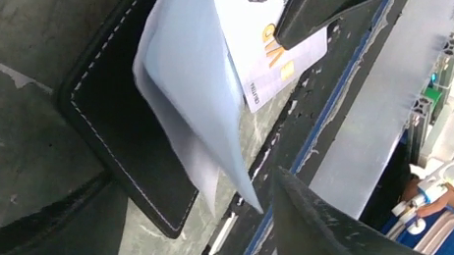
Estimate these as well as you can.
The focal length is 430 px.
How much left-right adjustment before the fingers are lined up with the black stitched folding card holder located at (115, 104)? 2.4 centimetres to the left
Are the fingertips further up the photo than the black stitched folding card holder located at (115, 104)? no
